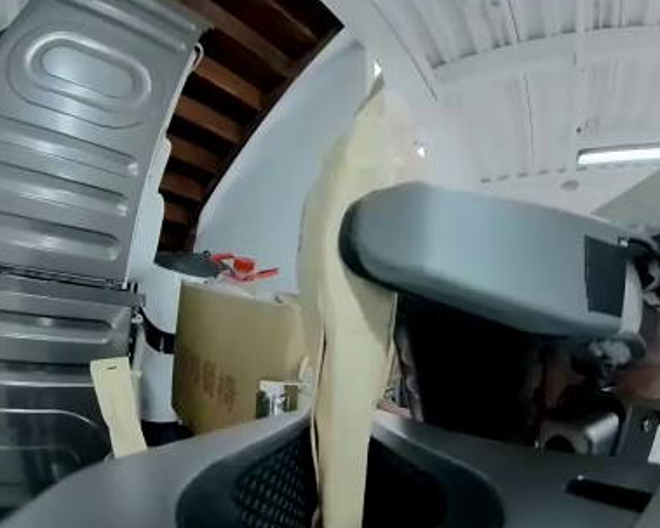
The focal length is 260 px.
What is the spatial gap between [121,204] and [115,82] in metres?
0.305

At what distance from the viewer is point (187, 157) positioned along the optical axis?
169.7cm

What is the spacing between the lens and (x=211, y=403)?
1.999 ft

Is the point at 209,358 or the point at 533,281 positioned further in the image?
the point at 209,358

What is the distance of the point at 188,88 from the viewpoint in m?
1.378

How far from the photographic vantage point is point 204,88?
1398 millimetres

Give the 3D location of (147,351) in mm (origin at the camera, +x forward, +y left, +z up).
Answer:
(1047, 861, -397)

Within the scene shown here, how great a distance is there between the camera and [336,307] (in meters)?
0.073

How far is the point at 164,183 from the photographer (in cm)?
178.3

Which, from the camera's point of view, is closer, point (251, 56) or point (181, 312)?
point (181, 312)

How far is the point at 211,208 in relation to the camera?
2.173 m

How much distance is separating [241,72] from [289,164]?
27.76 inches

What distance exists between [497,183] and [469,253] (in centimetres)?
393.0

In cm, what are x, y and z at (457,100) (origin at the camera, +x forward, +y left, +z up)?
(196.9, -108.6, 142.9)

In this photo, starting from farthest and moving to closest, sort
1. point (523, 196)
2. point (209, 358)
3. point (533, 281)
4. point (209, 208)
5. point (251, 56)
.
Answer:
point (523, 196) > point (209, 208) > point (251, 56) > point (209, 358) > point (533, 281)

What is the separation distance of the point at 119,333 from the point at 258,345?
1.029 ft

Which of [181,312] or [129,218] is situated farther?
[181,312]

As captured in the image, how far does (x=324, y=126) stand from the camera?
56.77 inches

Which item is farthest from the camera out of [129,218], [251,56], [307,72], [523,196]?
[523,196]

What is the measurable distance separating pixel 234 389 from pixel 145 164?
57.3 centimetres

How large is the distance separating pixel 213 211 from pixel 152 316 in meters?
1.280

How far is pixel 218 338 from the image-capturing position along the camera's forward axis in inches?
24.46

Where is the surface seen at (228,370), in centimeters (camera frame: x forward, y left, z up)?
(57.7, 24.3, -25.3)
